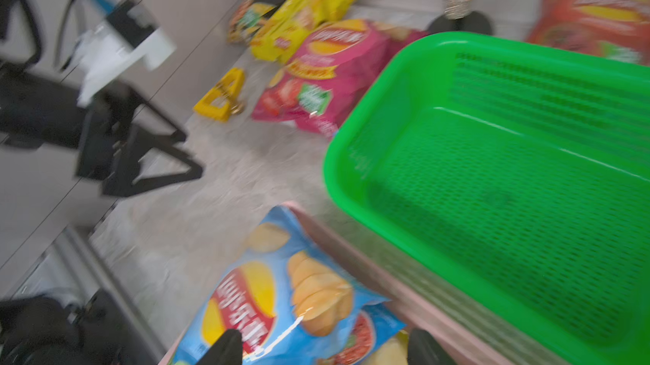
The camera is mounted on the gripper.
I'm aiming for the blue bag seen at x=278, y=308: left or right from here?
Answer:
left
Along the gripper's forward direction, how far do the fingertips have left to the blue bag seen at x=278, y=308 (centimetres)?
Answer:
It's 8.4 centimetres.
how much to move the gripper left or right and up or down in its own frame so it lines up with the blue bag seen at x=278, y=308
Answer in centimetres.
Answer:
Go 3.8 centimetres to the left and 8.2 centimetres down.
